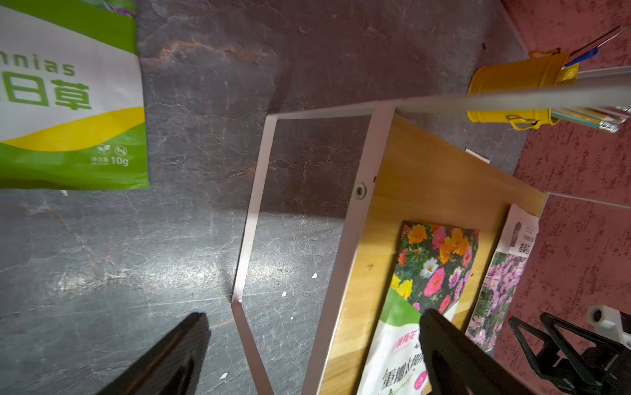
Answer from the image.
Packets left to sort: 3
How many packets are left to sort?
There are 3 packets left to sort.
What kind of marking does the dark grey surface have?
It has a stone-like pattern with uneven veins and some brownish streaks.
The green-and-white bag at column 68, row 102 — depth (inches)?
It's 5.9 inches away.
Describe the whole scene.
A wooden shelf with a light metal frame stands on a dark grey surface, and packets printed with colourful flowers rest on it. A green, white and yellow packet lies on the left, and a small yellow bucket is near the top right beside a reddish area. Two dark, blurry gripper fingers reach in from the bottom edge.
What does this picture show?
It shows a wooden shelf with a pale metal frame holding flower-printed packets, with a green and white packet lying on a dark surface beside it.
